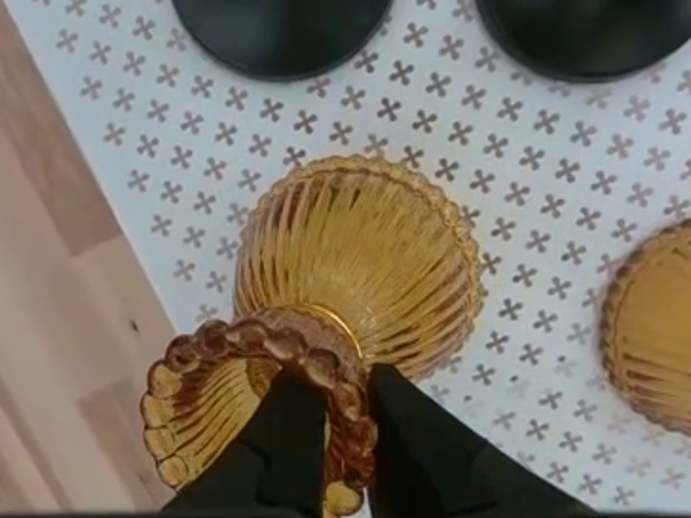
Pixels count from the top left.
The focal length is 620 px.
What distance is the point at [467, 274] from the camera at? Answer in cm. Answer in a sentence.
The z-distance from the camera to the point at [467, 274] is 13.8 centimeters.
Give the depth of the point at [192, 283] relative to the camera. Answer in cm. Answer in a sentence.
From the lens, the point at [192, 283] is about 19.7 centimeters away.
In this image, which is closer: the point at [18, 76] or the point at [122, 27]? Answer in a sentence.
Of the point at [18, 76] and the point at [122, 27], the camera is closer to the point at [122, 27].
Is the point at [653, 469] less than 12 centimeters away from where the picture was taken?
No.
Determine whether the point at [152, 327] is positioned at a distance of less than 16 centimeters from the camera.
No.
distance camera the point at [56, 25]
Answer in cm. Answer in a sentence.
The range from the camera to the point at [56, 25] is 18.7 centimeters.
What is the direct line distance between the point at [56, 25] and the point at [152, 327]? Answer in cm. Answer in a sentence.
The segment joining the point at [56, 25] and the point at [152, 327] has a length of 19.2 centimeters.
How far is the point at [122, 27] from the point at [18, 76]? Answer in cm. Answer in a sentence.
The segment joining the point at [122, 27] and the point at [18, 76] has a length of 17.7 centimeters.
